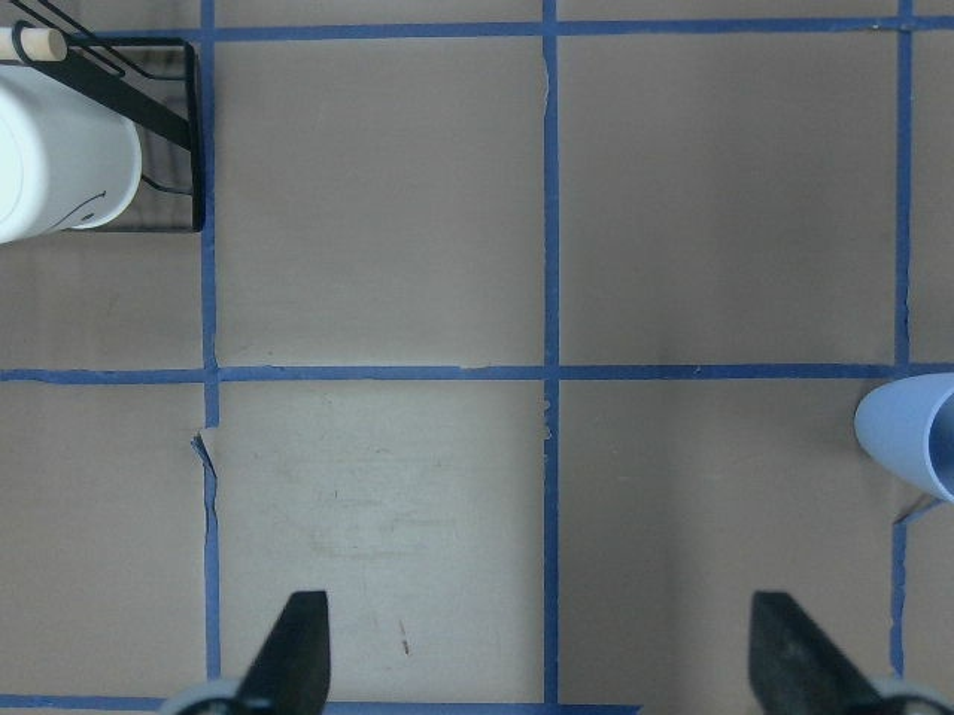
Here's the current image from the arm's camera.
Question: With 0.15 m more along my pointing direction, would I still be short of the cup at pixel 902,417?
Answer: Yes.

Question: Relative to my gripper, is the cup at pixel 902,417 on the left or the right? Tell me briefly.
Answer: Measured against the claw, the cup at pixel 902,417 lies right.

